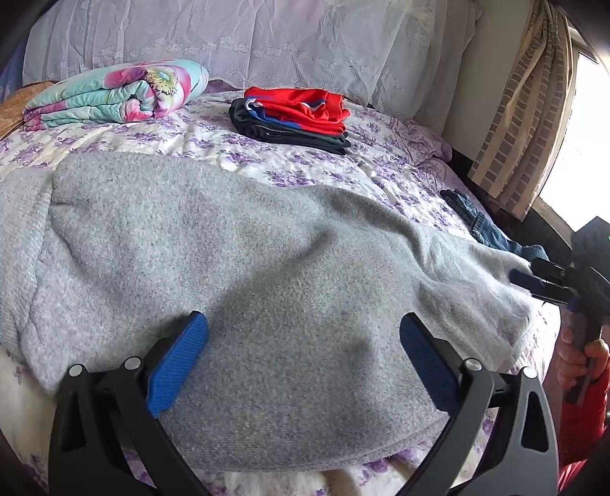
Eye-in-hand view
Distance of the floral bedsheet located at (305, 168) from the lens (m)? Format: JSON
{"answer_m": 0.348}
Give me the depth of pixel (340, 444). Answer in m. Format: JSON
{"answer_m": 0.076}
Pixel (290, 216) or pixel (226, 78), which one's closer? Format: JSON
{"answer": "pixel (290, 216)"}
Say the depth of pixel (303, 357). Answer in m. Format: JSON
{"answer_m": 0.103}
